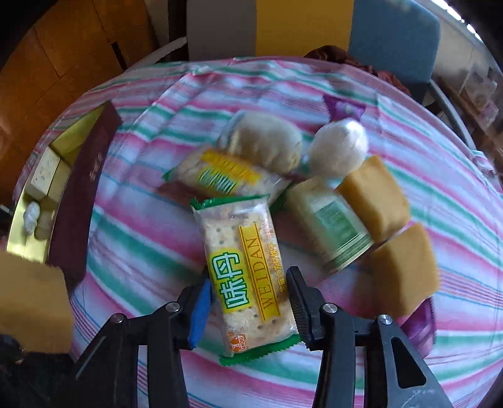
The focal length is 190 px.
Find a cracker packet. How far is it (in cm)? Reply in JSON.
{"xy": [243, 257], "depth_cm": 11.1}
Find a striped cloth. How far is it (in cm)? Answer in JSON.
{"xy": [145, 244], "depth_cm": 16.2}
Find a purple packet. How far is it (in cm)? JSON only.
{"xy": [341, 109], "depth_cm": 17.9}
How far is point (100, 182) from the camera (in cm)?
20.0
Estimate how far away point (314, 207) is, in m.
0.137
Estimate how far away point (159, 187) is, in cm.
18.6
